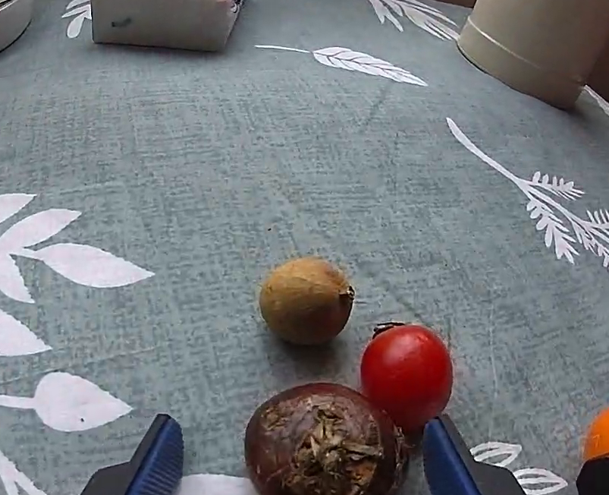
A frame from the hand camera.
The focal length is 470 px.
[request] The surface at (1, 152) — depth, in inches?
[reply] 7.0 in, roughly.
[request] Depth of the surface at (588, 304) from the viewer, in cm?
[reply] 18.7 cm from the camera.
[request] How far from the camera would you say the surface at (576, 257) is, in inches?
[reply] About 8.0 in from the camera.
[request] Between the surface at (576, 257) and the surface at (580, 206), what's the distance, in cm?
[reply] Roughly 5.5 cm in a straight line.
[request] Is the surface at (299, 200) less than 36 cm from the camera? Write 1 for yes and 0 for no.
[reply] 1
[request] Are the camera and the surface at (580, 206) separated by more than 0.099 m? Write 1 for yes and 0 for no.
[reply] 1
